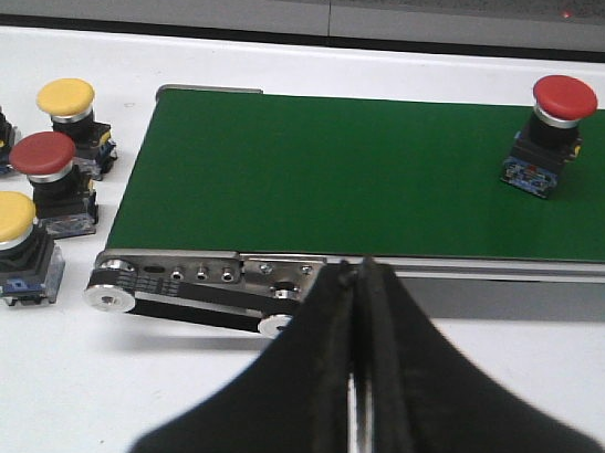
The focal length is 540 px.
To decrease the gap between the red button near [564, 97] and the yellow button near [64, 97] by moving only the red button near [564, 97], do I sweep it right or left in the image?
Left
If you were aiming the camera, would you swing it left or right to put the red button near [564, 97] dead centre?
Right
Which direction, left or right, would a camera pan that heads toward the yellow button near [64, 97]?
Left
